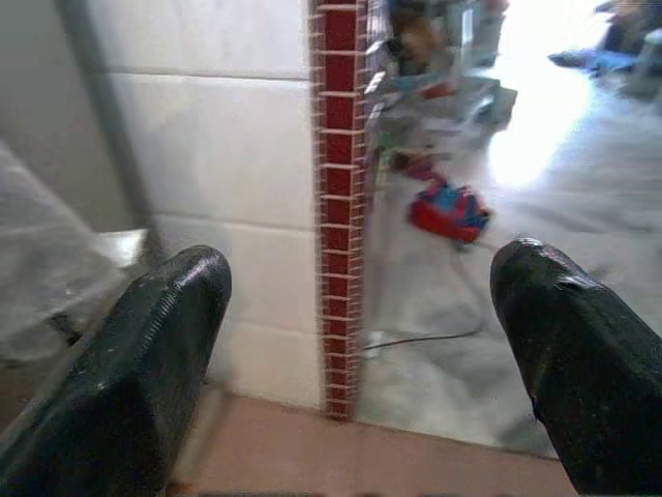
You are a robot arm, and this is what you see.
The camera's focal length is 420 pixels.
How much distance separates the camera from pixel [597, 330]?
Roughly 0.066 metres.
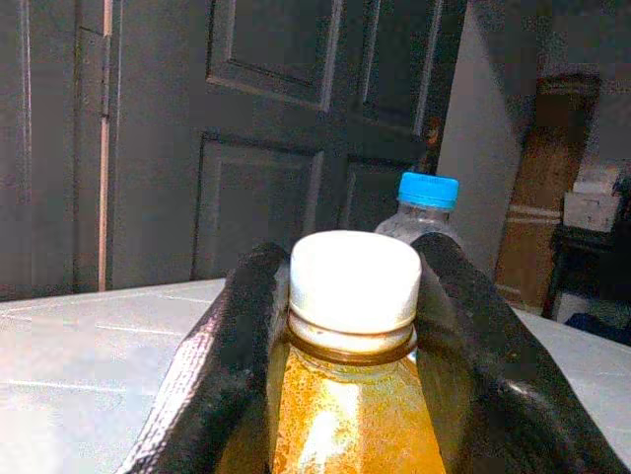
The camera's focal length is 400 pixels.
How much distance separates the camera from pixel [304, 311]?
Roughly 0.082 metres.
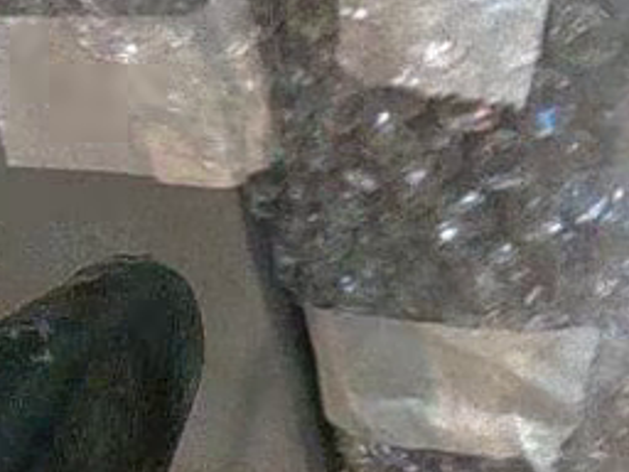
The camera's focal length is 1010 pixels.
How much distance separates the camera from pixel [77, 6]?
Roughly 0.196 metres.
